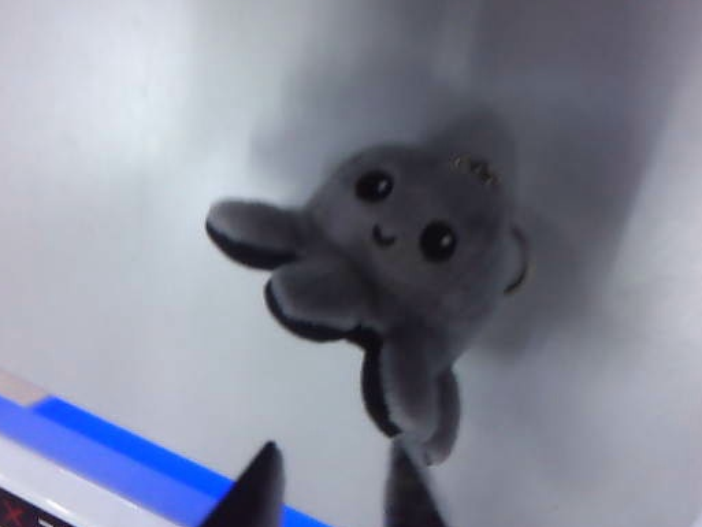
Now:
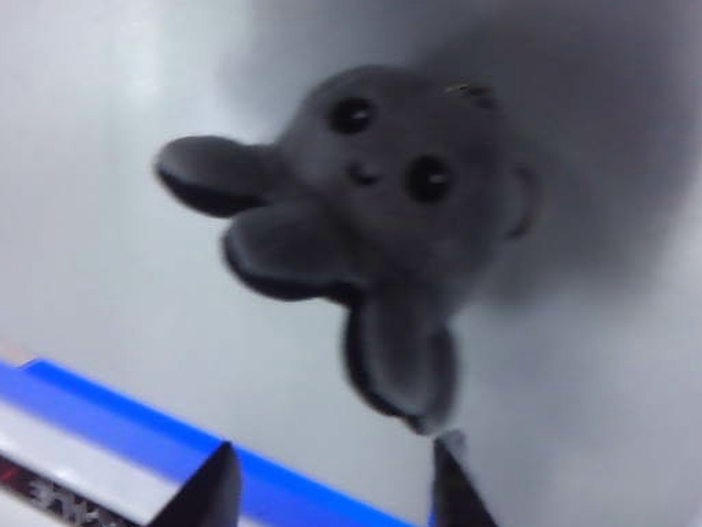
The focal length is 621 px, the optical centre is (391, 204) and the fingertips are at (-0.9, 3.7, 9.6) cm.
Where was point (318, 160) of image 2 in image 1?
[345, 224]
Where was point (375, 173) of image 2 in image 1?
[394, 235]
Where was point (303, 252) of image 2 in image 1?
[332, 301]
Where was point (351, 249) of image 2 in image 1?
[371, 299]
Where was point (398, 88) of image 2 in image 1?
[414, 164]
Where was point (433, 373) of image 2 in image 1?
[438, 407]
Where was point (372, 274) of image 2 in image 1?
[389, 321]
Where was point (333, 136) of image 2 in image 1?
[359, 203]
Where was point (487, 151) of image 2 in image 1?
[489, 219]
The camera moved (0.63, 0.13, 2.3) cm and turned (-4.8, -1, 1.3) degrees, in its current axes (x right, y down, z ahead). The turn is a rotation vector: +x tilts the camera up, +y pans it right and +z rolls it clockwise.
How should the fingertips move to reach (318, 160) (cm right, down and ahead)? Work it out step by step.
Match in image 1: (345, 224)
Lens distortion: small
With the camera's turn undone = (345, 224) rotated by (4.8, 1, -1.3) degrees = (356, 173)
Shift in x = 356 − 318 = 38 px
Pixels from centre = 356 − 391 = -35 px
Depth = (focal length × move right − pixels from centre × move ahead) ÷ shift = (621 × 0.63 − (-35) × 2.3) ÷ 38 = (391.23 − (-80.5)) ÷ 38 = 471.73 ÷ 38 = 12.4 cm
Right of the camera = (x − centre x) × depth ÷ focal length = (318 − 391) × 12.4 ÷ 621 = -1.5 cm
Down from the camera = (y − centre y) × depth ÷ focal length = (160 − 204) × 12.4 ÷ 621 = -0.9 cm
From the fingertips = (right, down, depth) − fingertips = (-1.5, -0.9, 12.4) − (-0.9, 3.7, 9.6) = (-0.6, -4.6, 2.8) cm
Between the fingers? no
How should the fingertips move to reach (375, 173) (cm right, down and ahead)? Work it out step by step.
Match in image 1: (394, 235)
Lens distortion: small
With the camera's turn undone = (394, 235) rotated by (4.8, 1, -1.3) degrees = (405, 183)
Shift in x = 405 − 375 = 30 px
Pixels from centre = 405 − 391 = 14 px
Depth = (focal length × move right − pixels from centre × move ahead) ÷ shift = (621 × 0.63 − 14 × 2.3) ÷ 30 = (391.23 − 32.2) ÷ 30 = 359.03 ÷ 30 = 12.0 cm
Right of the camera = (x − centre x) × depth ÷ focal length = (375 − 391) × 12.0 ÷ 621 = -0.3 cm
Down from the camera = (y − centre y) × depth ÷ focal length = (173 − 204) × 12.0 ÷ 621 = -0.6 cm
From the fingertips = (right, down, depth) − fingertips = (-0.3, -0.6, 12.0) − (-0.9, 3.7, 9.6) = (0.6, -4.3, 2.4) cm
Between the fingers? no
